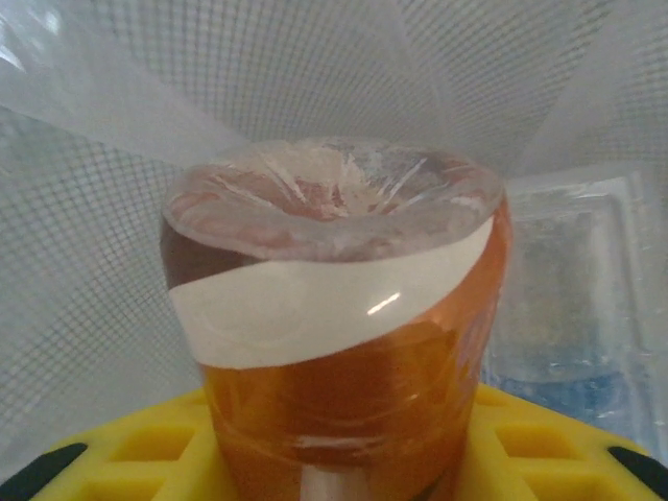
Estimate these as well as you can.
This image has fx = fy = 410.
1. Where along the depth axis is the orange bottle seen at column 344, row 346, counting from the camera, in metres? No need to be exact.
approx. 0.05 m
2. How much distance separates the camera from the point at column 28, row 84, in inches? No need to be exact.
approx. 4 in
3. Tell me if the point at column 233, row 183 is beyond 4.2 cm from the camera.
yes
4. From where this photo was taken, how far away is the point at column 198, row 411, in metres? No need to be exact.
approx. 0.07 m
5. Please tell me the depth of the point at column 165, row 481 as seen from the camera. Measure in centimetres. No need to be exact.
approx. 6 cm
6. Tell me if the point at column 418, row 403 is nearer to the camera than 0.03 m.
no
